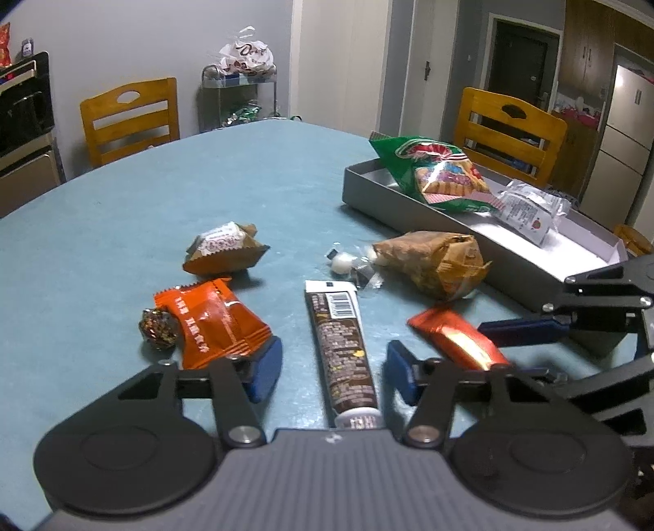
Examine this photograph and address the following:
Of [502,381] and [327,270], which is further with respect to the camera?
[327,270]

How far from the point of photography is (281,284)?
0.212 meters

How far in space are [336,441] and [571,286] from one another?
17.6 centimetres

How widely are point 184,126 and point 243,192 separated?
1266 millimetres

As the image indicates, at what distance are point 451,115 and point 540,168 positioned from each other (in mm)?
2697

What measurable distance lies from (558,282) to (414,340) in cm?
11.6

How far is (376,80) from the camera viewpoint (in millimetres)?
1987

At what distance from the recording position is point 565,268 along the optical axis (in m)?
0.246

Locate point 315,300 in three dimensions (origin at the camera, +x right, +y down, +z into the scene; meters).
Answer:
(-0.010, 0.018, 0.185)

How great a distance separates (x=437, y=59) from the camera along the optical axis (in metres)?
2.543

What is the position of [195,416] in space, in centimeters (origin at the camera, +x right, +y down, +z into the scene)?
(-7.0, 7.4, 13.0)

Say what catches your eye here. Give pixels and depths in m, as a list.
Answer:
- orange packet (213, 326): 0.153 m
- round foil-wrapped sweet (158, 334): 0.143 m
- long dark brown snack bar (343, 347): 0.152 m
- crumpled tan packet (433, 261): 0.184 m
- small brown-paper cake (225, 253): 0.191 m
- teal table (122, 244): 0.238 m

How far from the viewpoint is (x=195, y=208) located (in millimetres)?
295

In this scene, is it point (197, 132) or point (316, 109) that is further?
point (316, 109)

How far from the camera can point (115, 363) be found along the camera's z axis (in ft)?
0.476

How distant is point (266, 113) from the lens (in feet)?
4.535

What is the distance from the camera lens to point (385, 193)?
26.1 cm

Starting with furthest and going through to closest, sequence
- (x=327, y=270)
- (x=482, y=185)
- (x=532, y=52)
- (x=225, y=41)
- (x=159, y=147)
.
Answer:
(x=532, y=52) → (x=225, y=41) → (x=159, y=147) → (x=482, y=185) → (x=327, y=270)
